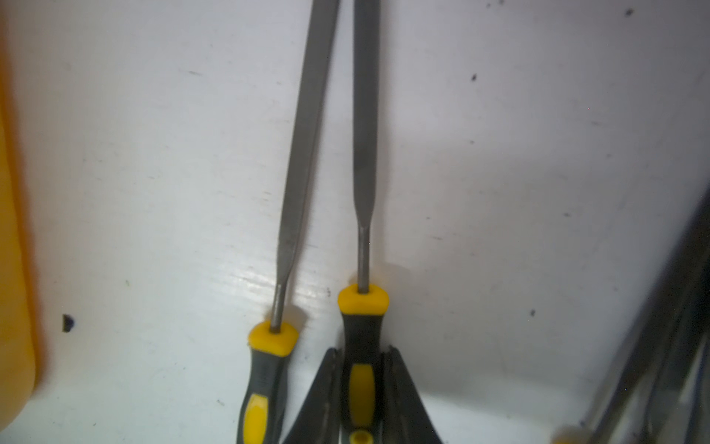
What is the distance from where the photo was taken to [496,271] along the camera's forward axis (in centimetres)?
7.7

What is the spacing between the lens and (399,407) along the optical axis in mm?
67

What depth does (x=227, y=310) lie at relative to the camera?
0.091 meters

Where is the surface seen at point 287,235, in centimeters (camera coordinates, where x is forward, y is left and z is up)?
(7.9, 2.1, -0.4)

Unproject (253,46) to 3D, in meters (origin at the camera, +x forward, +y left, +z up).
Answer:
(0.071, 0.029, 0.046)

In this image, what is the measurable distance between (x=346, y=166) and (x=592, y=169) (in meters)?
0.068

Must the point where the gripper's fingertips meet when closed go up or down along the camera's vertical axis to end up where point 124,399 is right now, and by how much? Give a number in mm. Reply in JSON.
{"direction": "down", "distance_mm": 21}

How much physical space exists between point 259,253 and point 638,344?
12.2cm

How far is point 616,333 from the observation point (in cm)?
7.6

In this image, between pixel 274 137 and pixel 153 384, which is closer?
pixel 274 137

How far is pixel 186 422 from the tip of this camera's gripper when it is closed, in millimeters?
78

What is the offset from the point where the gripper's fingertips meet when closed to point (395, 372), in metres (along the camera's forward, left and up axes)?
(-0.017, -0.012, 0.006)

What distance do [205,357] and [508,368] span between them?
11.0 centimetres

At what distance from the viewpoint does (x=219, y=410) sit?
10.1 cm

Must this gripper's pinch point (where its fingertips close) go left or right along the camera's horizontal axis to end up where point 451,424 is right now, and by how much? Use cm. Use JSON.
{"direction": "right", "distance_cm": 3.4}

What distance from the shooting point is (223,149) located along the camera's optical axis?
78mm

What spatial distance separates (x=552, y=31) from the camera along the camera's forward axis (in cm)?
6.2

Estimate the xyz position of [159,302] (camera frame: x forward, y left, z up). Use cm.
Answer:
(9.3, 7.3, -2.8)

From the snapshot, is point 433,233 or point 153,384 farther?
point 153,384

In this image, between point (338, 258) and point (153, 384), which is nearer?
point (338, 258)

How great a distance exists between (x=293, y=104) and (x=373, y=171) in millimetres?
30

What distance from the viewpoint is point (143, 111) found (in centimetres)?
7.8

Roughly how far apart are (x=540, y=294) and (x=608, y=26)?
0.221ft

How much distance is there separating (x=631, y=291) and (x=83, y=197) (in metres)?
0.179

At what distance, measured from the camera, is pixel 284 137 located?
0.075m
